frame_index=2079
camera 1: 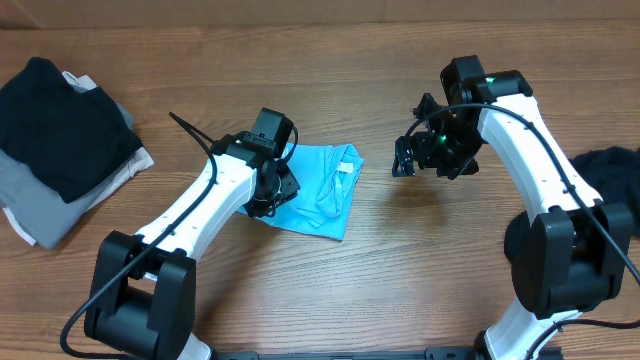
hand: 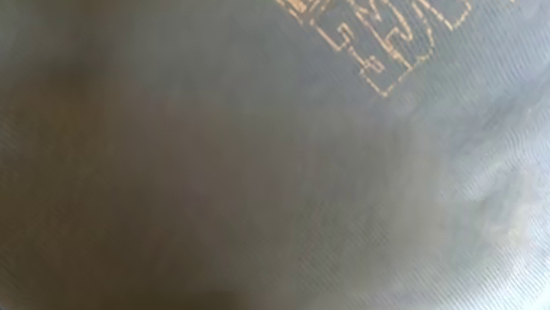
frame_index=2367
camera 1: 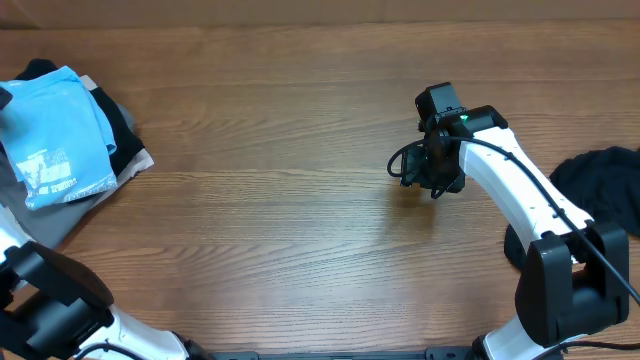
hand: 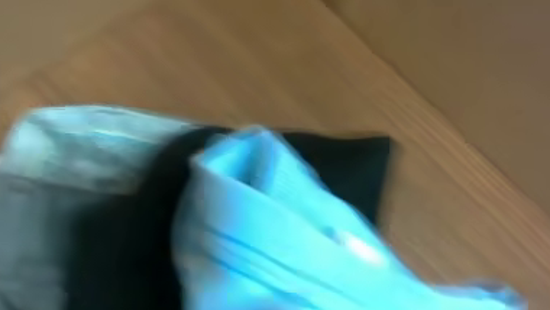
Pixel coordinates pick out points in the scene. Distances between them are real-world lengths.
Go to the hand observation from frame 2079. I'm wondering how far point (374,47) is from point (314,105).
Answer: 1.5 centimetres
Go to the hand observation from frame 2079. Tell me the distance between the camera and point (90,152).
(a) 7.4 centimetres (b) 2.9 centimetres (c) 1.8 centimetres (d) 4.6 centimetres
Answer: (a) 7.4 centimetres
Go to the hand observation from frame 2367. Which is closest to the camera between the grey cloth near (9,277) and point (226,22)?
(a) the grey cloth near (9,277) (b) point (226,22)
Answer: (a) the grey cloth near (9,277)
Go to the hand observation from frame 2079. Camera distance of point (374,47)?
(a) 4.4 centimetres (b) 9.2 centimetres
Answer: (b) 9.2 centimetres
